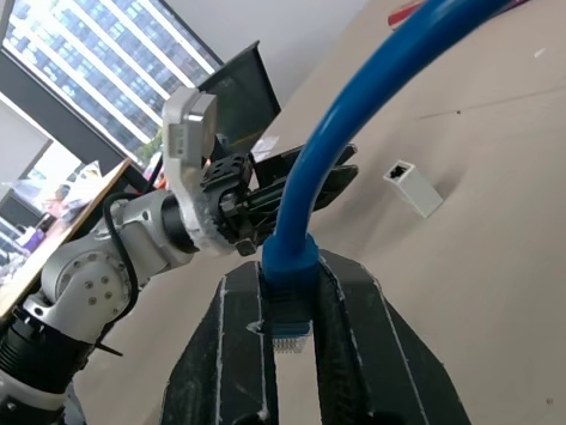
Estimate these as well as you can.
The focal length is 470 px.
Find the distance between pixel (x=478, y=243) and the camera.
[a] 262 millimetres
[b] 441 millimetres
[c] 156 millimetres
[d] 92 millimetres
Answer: [a]
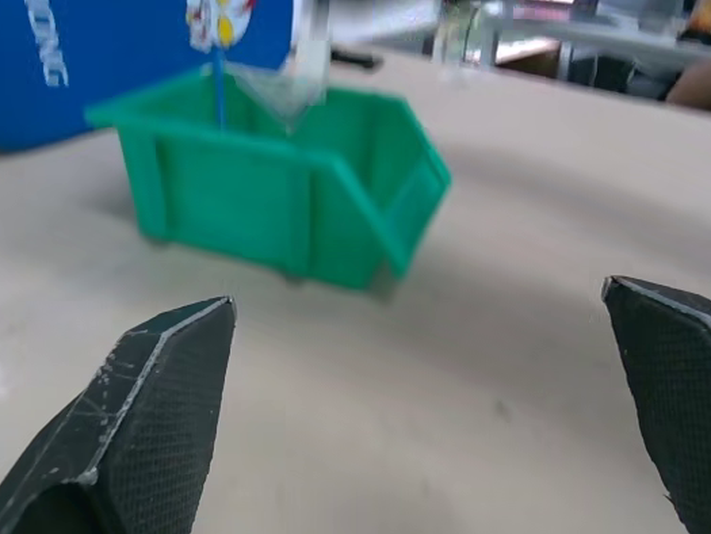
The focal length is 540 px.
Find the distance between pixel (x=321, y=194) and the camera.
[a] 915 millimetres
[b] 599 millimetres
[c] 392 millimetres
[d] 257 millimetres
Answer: [d]
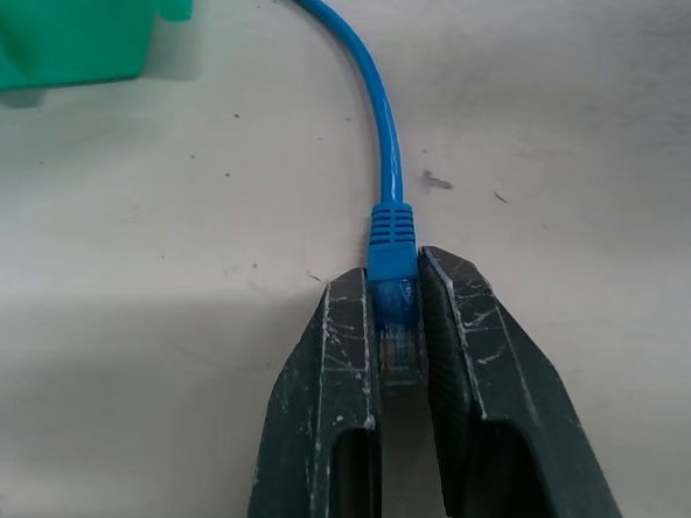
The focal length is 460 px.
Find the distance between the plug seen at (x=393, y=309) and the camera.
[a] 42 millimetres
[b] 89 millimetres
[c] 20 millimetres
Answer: [b]
